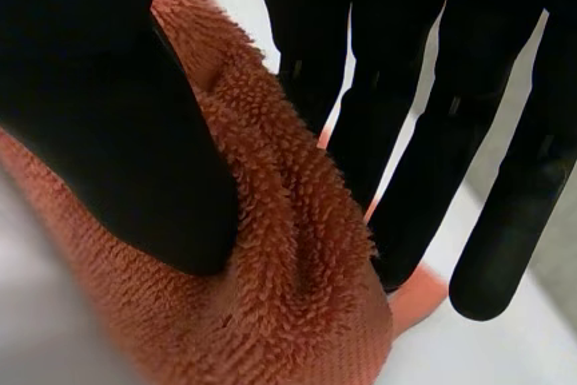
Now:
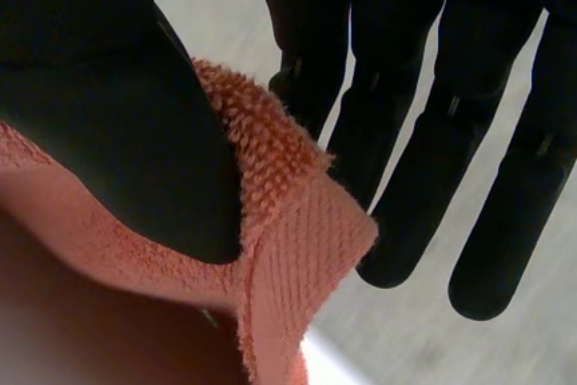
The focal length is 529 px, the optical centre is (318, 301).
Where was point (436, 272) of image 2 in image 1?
out of view
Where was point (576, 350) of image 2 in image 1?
out of view
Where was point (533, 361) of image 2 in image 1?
out of view
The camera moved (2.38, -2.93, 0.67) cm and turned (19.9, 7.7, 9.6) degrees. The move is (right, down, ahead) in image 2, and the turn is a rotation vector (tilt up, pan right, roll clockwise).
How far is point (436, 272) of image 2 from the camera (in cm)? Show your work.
In image 1: out of view, so can't triangulate
Depth by eye ≈ 58.5 cm
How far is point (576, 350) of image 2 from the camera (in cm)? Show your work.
In image 1: out of view, so can't triangulate
Depth by eye ≈ 51.5 cm
